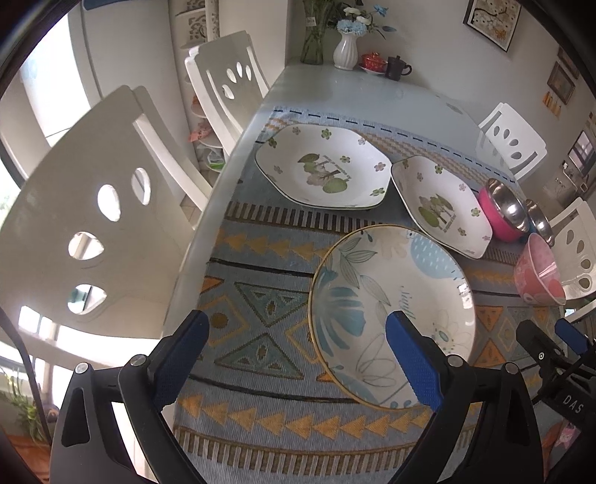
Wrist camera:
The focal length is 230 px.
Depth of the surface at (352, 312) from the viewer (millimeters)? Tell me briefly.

Around 221 mm.

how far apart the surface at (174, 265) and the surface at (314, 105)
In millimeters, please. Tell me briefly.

Around 447 mm, point to point.

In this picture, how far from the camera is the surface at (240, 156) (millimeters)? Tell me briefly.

Approximately 339 mm.

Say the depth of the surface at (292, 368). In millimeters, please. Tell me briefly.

Its depth is about 198 mm.

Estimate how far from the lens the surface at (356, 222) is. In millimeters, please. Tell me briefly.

Roughly 289 mm.

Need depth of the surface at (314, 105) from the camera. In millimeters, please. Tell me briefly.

Somewhere near 454 mm.

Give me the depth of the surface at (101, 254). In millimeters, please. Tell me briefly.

Maybe 208 mm.

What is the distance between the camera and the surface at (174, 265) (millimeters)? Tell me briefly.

I'd say 331 mm.

